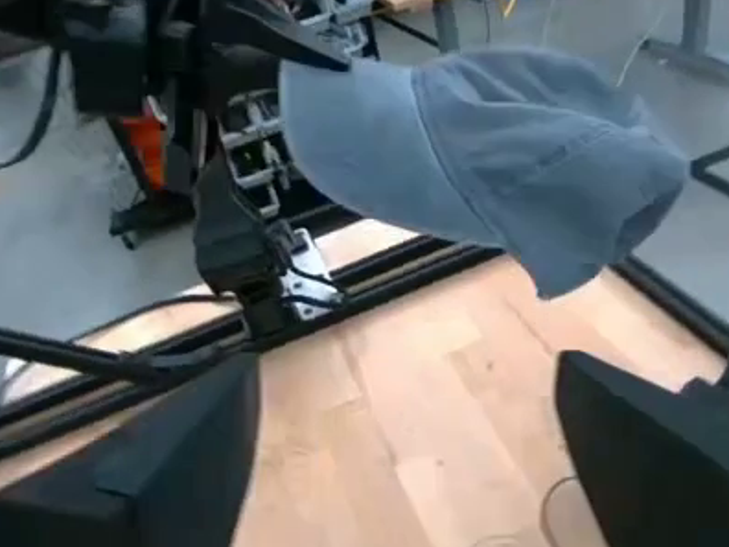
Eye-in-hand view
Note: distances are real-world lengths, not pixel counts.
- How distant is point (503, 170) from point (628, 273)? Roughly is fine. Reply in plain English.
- 16 in or so.
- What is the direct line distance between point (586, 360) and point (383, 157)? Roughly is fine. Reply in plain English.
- Just about 9 in.
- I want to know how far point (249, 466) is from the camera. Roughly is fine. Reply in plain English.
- Maybe 4 in.
